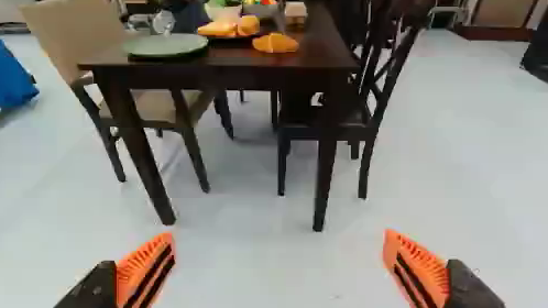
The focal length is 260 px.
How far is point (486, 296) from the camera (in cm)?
11.5
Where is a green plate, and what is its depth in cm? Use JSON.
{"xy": [154, 46], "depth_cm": 80.5}
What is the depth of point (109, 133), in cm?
122.0
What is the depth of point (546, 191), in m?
1.366
